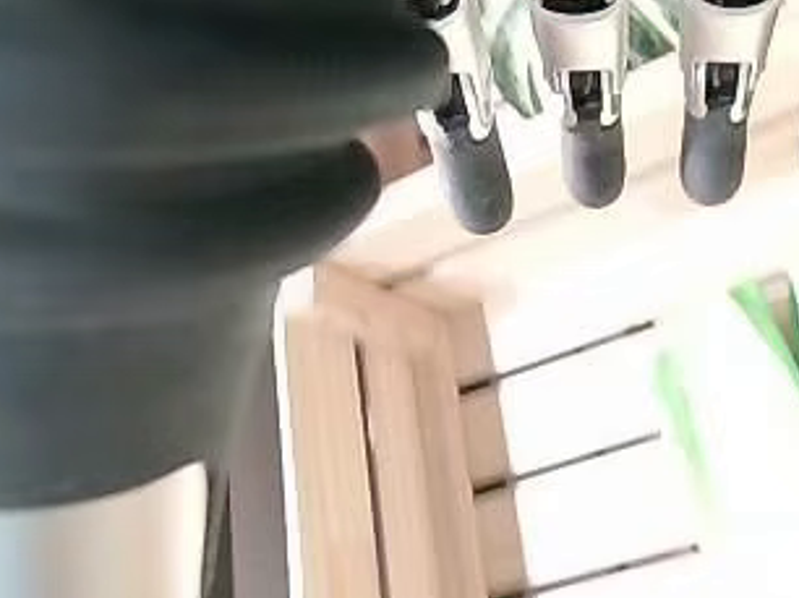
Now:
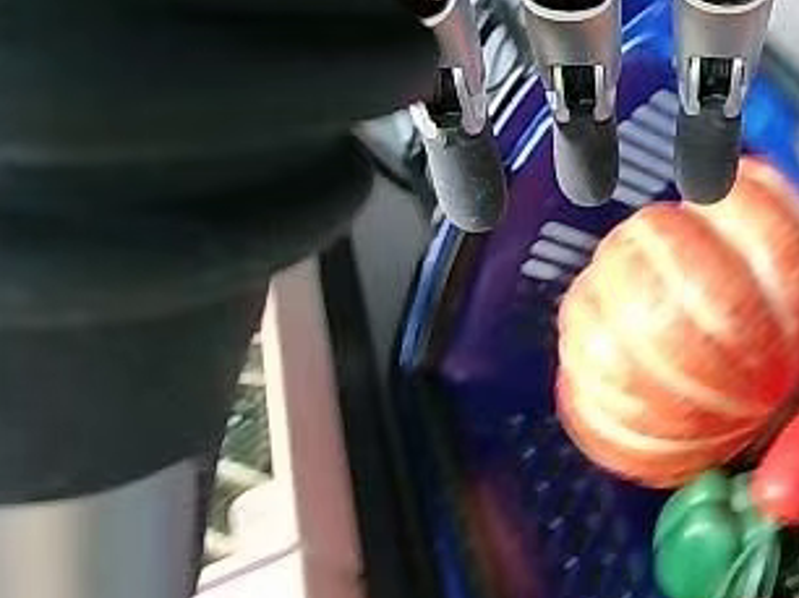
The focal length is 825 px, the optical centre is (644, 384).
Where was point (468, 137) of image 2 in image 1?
on the gripper
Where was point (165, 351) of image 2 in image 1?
on the gripper
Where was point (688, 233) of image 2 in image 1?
out of view
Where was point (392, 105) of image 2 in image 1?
on the gripper
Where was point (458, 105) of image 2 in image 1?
on the gripper
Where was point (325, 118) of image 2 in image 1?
on the gripper
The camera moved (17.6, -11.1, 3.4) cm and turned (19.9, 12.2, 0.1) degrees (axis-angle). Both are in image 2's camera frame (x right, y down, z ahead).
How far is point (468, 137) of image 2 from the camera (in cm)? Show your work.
Same point in image 1: it moves with the camera, so can't triangulate
Depth ≈ 15.0 cm
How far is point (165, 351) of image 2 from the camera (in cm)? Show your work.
Same point in image 1: it moves with the camera, so can't triangulate
Depth ≈ 6.2 cm
